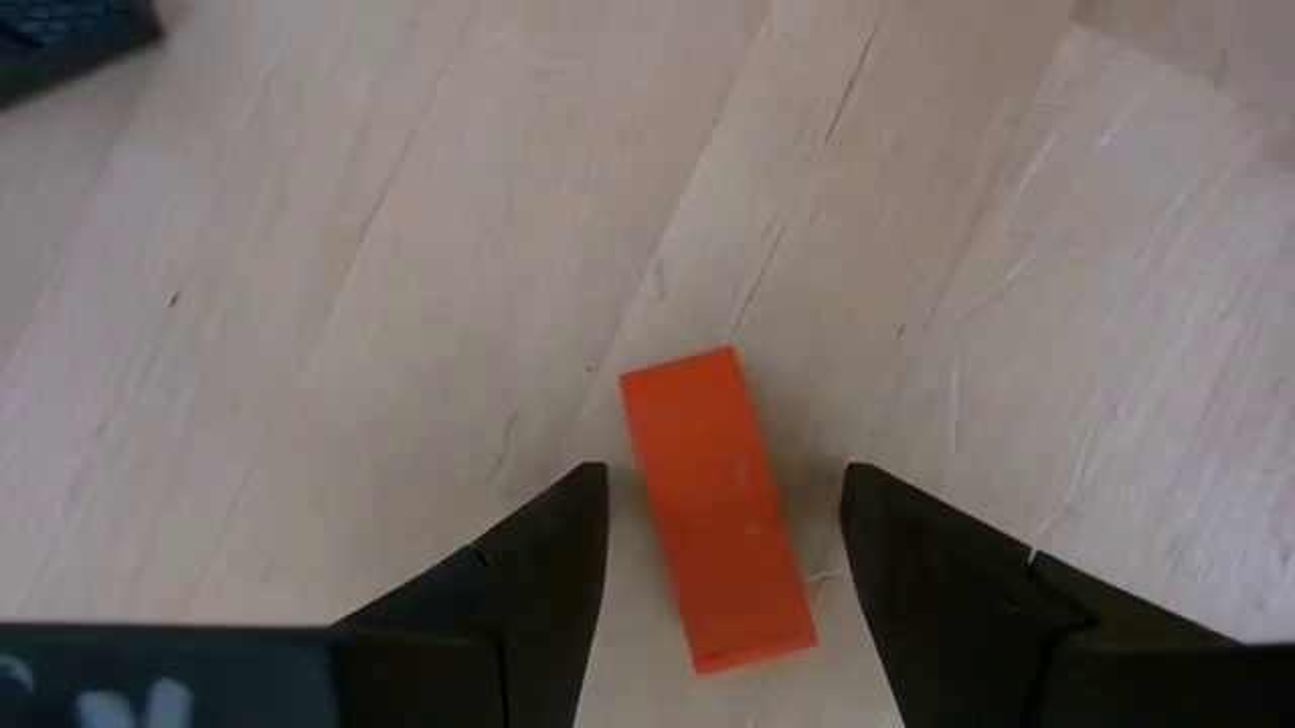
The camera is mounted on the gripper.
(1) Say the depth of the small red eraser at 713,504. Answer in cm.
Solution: around 10 centimetres
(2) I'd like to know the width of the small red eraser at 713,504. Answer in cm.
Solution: around 2 centimetres
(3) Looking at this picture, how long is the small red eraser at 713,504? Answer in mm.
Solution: around 46 millimetres
